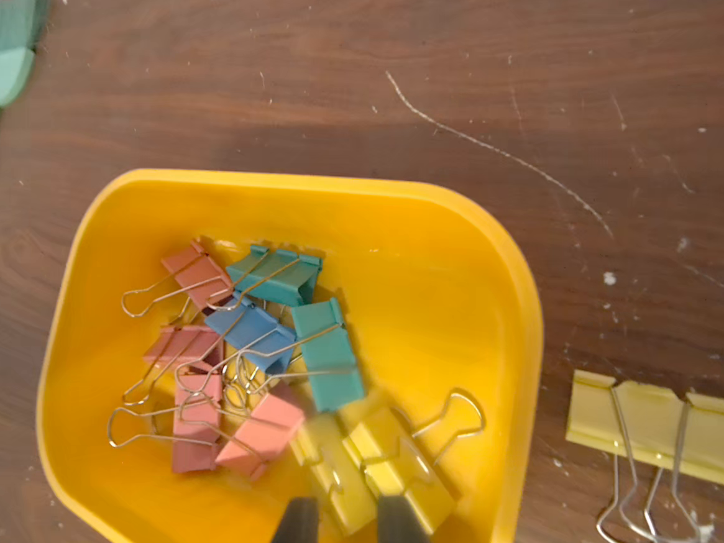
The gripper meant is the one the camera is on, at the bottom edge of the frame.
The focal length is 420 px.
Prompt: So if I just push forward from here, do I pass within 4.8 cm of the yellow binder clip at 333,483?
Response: No

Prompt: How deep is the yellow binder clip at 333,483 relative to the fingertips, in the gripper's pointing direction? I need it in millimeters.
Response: 77 mm

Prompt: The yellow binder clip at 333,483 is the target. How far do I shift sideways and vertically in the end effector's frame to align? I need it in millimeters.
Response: 2 mm to the right, 81 mm down

